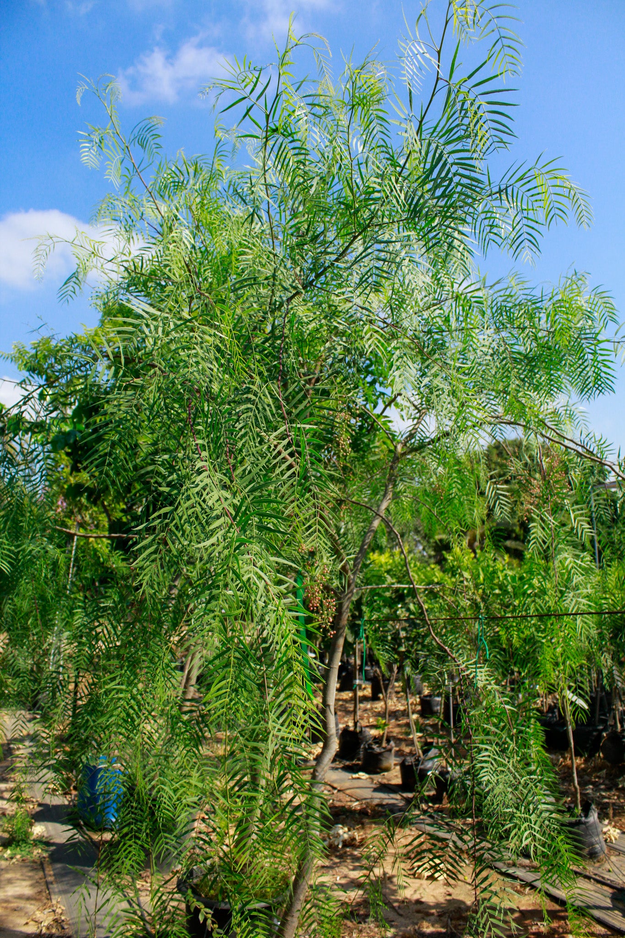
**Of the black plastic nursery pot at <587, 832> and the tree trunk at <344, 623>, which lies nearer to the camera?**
The tree trunk, it seems.

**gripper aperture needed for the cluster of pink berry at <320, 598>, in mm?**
Just about 92 mm.

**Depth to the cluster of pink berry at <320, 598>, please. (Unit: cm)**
Around 228.4 cm.

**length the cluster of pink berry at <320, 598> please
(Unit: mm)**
Around 232 mm, longest side.

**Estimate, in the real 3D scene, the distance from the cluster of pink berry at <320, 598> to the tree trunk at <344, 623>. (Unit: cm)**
approx 30.4 cm

